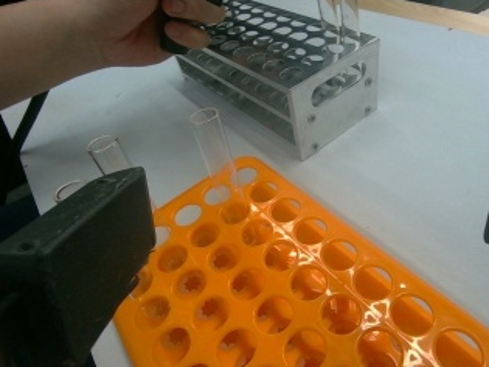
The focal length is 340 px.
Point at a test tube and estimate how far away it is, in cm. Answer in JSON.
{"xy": [204, 118], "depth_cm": 16.8}
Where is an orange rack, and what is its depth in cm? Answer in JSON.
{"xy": [269, 290], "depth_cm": 16.8}
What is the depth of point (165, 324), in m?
0.16
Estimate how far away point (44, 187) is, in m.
0.33
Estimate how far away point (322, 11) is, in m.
0.29
